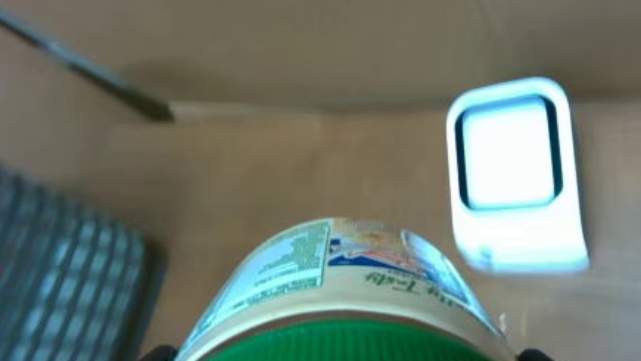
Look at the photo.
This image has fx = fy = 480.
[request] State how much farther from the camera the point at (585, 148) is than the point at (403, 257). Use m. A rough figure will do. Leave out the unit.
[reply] 0.29
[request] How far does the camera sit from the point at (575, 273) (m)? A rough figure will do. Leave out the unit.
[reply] 0.35
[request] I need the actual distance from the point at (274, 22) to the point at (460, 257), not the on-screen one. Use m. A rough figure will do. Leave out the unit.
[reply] 0.28
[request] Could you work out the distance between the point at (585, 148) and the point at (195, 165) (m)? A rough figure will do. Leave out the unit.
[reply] 0.50
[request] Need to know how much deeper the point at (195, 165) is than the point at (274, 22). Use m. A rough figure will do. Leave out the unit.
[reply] 0.23
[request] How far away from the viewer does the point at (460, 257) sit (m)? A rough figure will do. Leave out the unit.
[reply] 0.41
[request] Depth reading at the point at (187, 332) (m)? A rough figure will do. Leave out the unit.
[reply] 0.57
